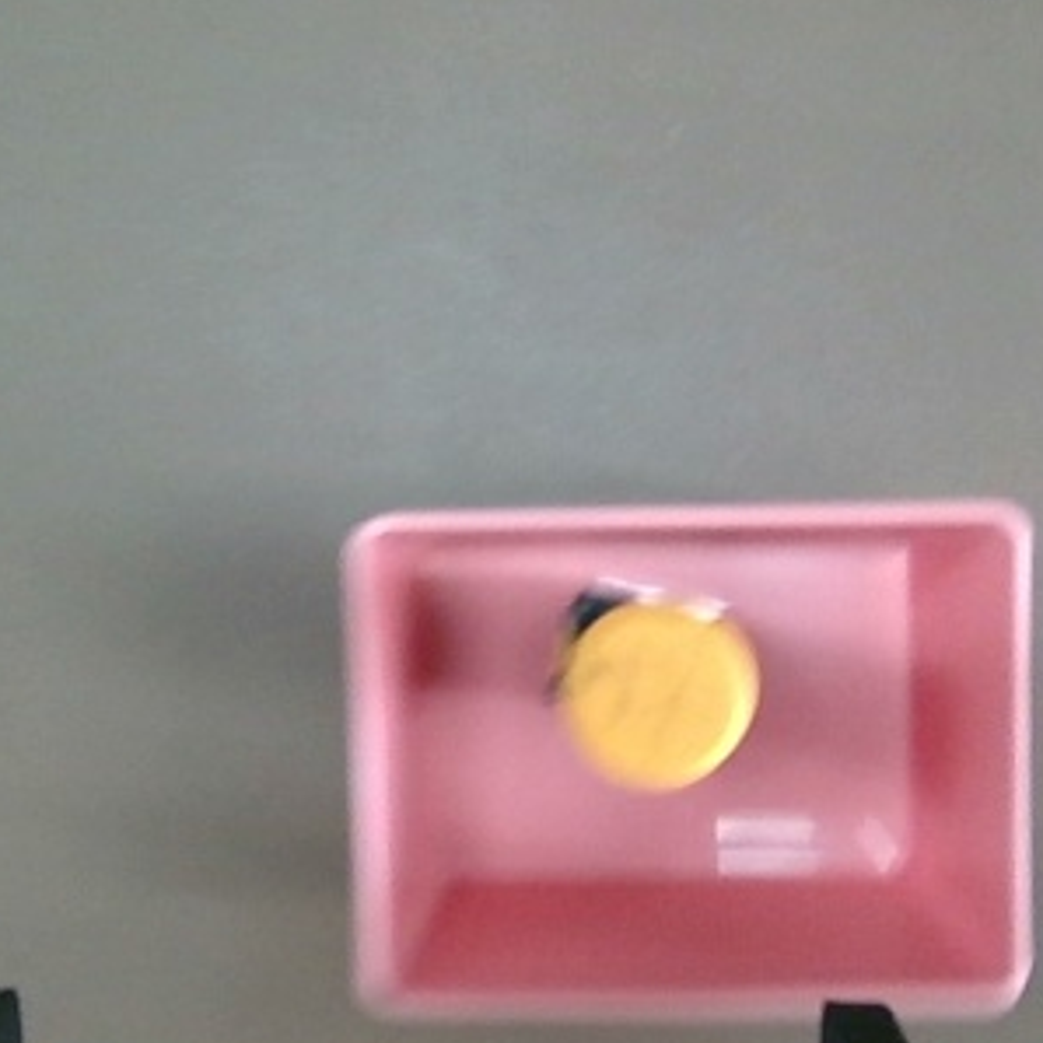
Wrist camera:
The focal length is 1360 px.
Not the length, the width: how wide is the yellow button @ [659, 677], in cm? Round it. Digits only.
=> 4
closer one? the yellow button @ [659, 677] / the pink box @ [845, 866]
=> yellow button
